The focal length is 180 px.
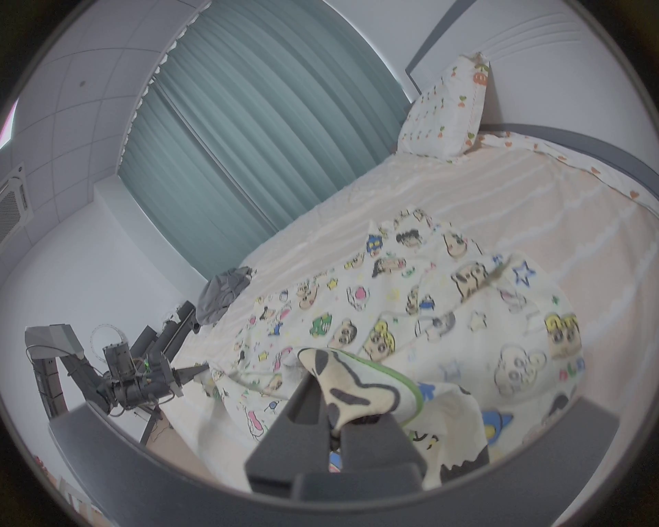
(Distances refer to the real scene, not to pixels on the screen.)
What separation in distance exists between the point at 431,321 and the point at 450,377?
66 mm

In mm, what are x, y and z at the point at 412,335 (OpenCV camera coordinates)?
(97, 83, 186)

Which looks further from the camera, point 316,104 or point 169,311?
point 169,311

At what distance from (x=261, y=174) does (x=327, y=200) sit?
80.2cm

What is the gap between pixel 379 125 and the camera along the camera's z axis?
119.6cm

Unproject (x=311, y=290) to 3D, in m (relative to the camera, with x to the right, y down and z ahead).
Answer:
(-0.036, 0.056, 0.362)

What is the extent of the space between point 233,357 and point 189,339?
80.4 centimetres

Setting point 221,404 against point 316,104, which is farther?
point 316,104

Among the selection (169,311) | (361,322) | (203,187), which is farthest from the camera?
(169,311)

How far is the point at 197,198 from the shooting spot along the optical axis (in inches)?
65.28

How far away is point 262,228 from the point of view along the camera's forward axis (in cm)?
181.4

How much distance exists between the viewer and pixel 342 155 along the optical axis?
4.407ft

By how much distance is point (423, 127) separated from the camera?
583 millimetres

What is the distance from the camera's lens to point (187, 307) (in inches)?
83.22

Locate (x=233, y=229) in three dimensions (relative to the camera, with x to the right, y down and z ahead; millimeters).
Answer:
(-1098, -387, 1863)

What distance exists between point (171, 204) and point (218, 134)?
116.7 centimetres

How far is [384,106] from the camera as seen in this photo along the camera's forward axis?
1.09 metres

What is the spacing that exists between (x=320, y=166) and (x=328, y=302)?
1.42m

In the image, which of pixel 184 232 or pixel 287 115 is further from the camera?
pixel 184 232

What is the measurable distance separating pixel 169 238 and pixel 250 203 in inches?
64.87

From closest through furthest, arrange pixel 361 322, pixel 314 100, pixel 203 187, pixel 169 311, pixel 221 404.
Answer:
pixel 361 322 → pixel 221 404 → pixel 314 100 → pixel 203 187 → pixel 169 311

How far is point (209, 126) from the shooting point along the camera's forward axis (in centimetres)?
121.0

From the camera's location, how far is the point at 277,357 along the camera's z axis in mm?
297
